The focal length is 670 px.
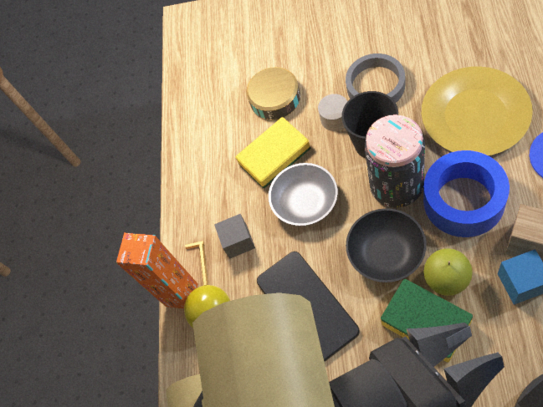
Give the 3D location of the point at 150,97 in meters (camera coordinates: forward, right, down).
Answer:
(2.078, -0.378, -0.331)

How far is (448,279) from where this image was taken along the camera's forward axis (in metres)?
0.866

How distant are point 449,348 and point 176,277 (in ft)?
1.314

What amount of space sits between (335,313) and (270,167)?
0.815 ft

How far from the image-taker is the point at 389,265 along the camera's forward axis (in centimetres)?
94.1

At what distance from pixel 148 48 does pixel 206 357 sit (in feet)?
5.776

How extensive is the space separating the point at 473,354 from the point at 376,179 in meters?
0.266

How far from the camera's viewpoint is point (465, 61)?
42.05 inches

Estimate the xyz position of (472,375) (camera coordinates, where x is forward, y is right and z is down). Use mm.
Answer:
(580, 175, 150)

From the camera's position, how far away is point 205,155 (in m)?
1.086

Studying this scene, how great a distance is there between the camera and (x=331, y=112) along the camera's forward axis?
1.034 metres

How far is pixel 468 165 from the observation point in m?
0.946

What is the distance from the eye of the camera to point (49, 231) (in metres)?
1.934

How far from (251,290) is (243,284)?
0.016 meters

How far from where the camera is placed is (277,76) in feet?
3.552

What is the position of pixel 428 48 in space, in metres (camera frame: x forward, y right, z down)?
(1.093, 0.257, -0.255)

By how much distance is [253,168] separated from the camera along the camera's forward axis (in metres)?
1.028
